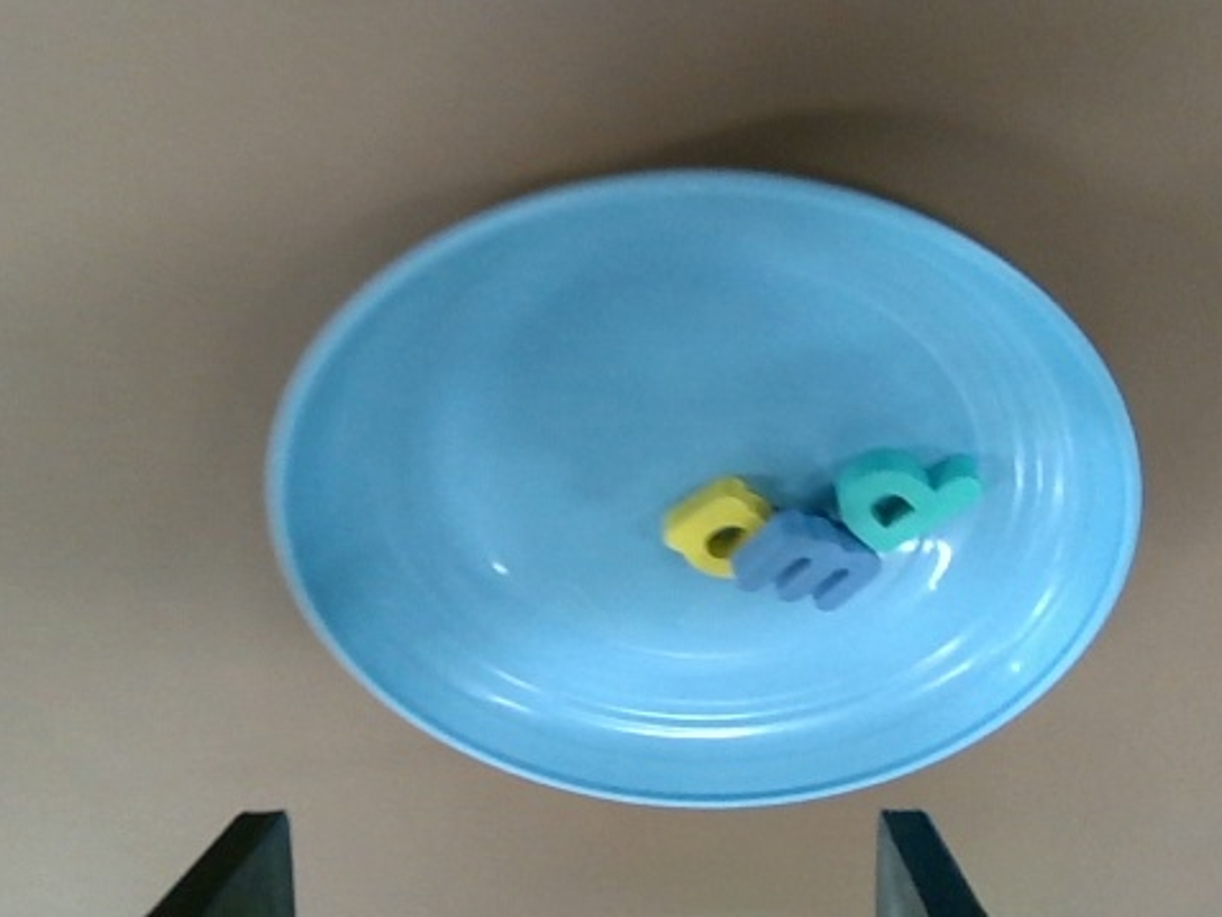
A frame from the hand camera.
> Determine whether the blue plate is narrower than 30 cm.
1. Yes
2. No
1
